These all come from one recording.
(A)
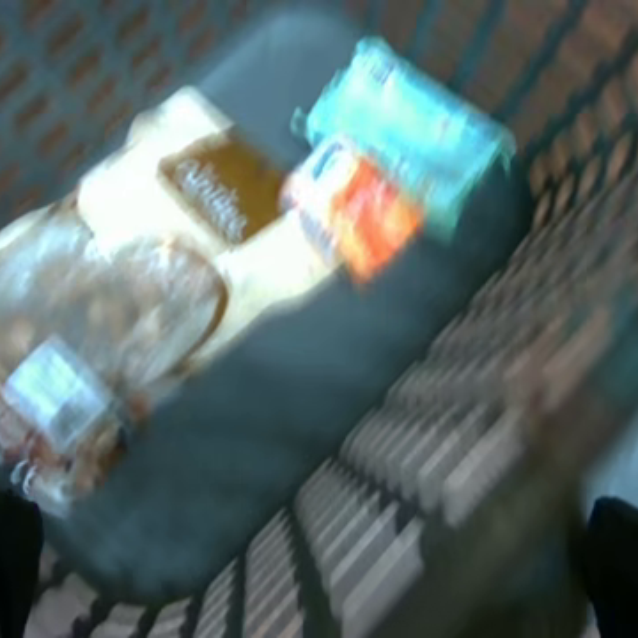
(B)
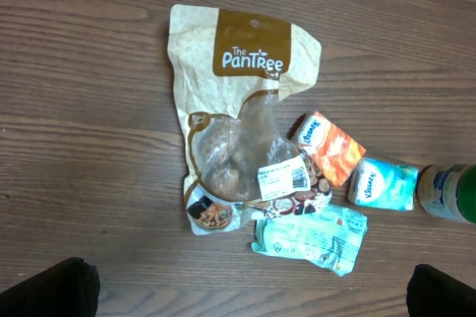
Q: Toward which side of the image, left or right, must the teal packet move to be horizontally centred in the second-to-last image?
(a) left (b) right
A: (a)
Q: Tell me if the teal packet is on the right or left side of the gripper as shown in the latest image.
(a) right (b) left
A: (a)
